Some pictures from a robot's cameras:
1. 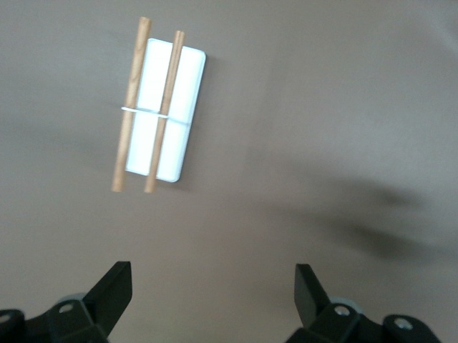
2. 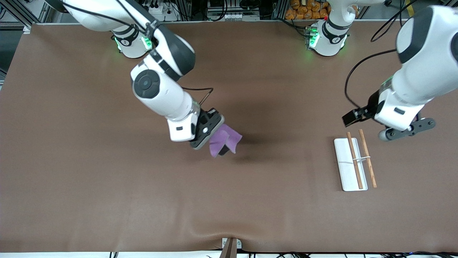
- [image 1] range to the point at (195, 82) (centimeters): 48.7
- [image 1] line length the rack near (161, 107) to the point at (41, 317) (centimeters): 33.4
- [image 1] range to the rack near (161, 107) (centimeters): 40.4
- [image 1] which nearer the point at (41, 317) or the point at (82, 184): point at (41, 317)
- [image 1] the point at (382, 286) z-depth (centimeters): 55.4
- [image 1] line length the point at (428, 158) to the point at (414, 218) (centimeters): 11.6
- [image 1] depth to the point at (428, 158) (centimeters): 50.5
